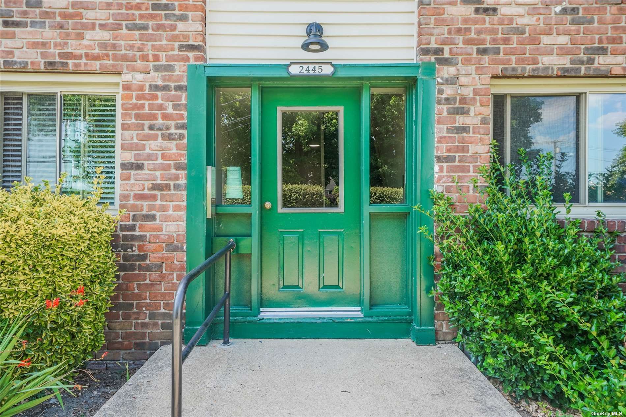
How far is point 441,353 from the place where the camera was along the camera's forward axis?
282 centimetres

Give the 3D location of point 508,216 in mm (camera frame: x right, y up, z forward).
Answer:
(1497, -59, 2600)

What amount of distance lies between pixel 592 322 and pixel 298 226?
7.59 ft

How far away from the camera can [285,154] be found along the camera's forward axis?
10.9 ft

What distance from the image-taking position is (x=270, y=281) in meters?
3.27

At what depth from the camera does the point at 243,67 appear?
3.06m

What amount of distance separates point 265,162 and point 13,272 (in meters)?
2.07

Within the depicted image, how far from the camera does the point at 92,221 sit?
261 centimetres

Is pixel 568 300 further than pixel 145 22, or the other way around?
pixel 145 22

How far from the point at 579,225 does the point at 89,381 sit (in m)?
4.28

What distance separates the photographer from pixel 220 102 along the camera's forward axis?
10.6 feet

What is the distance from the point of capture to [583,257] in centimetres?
237

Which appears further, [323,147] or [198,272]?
[323,147]

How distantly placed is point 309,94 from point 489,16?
1.73 metres

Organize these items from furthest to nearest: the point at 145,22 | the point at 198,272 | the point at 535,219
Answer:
the point at 145,22
the point at 535,219
the point at 198,272

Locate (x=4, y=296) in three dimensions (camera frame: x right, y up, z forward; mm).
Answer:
(-2132, -606, 2340)

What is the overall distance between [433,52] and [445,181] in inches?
45.5

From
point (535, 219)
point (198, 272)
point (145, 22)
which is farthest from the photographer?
point (145, 22)

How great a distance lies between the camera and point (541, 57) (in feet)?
9.91

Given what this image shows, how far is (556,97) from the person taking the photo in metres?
3.20

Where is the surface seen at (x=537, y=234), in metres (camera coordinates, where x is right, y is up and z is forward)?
(1.57, -0.18, 2.37)

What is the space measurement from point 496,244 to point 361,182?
1.26 metres
